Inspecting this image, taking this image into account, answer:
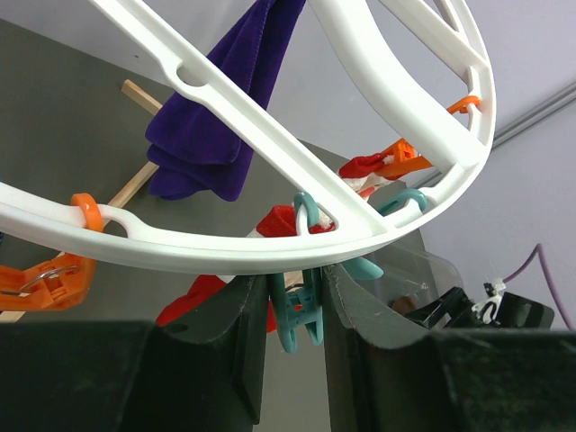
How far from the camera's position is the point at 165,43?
0.393 ft

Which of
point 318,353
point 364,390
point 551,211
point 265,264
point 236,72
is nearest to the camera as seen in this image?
point 364,390

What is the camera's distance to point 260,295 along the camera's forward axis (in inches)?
4.25

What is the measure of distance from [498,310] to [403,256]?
0.303 metres

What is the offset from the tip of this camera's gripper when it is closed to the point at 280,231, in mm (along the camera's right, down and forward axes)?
(-7, -12, 21)

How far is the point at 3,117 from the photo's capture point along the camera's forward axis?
493 millimetres

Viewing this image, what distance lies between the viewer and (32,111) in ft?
1.714

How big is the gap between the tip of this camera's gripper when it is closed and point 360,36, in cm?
10.4

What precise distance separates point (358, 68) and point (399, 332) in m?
0.127

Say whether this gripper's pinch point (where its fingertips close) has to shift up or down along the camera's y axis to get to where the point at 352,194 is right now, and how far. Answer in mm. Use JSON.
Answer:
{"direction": "up", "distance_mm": 27}

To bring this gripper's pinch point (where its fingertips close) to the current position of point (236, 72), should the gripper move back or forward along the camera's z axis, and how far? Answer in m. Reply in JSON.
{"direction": "forward", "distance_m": 0.177}

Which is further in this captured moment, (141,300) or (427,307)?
(427,307)

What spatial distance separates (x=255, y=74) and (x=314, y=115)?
52.9 centimetres

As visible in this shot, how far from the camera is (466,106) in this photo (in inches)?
7.75

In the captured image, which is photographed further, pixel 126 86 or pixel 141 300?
pixel 126 86

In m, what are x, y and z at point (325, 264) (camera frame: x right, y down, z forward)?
(0.011, 0.016, 0.120)

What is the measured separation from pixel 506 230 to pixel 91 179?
0.916 m

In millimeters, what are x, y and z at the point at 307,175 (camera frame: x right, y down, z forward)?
(5, -14, 122)

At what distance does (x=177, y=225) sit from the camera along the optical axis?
1.895ft

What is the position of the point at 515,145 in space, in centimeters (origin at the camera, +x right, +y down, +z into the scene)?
(57.3, -18.3, 89.5)

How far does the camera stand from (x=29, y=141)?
49.7 cm

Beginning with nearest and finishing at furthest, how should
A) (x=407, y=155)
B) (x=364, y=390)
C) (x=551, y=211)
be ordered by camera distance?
(x=364, y=390) < (x=407, y=155) < (x=551, y=211)

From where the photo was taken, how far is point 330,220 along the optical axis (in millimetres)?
124

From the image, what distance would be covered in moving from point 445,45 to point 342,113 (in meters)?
0.643

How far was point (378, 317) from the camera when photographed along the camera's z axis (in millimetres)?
81

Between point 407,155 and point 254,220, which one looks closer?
point 407,155

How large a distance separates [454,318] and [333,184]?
2.055 feet
